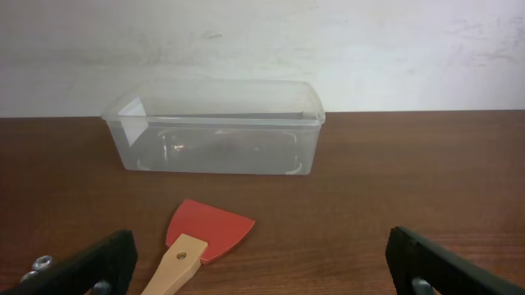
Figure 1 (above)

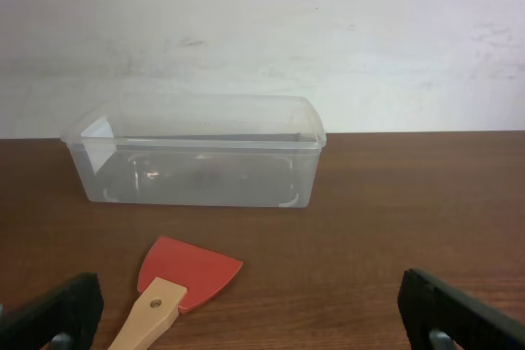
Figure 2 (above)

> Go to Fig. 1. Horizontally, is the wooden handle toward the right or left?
Left
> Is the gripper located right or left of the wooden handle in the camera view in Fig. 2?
Right
